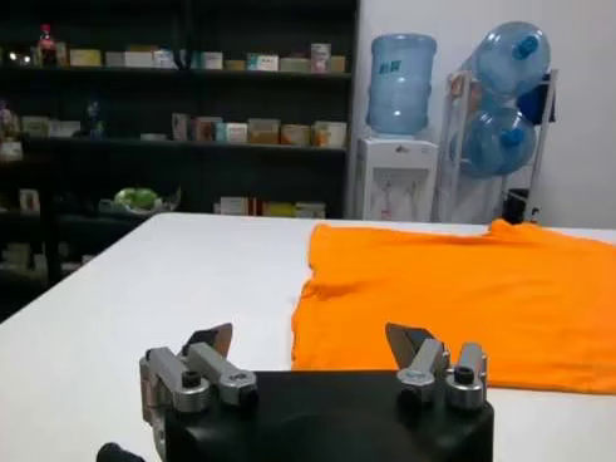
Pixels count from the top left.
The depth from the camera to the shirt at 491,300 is 18.8 in.
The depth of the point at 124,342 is 14.3 in.
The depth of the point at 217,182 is 83.3 in.
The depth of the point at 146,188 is 76.2 in.
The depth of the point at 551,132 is 80.5 in.
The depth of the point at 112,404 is 11.2 in.
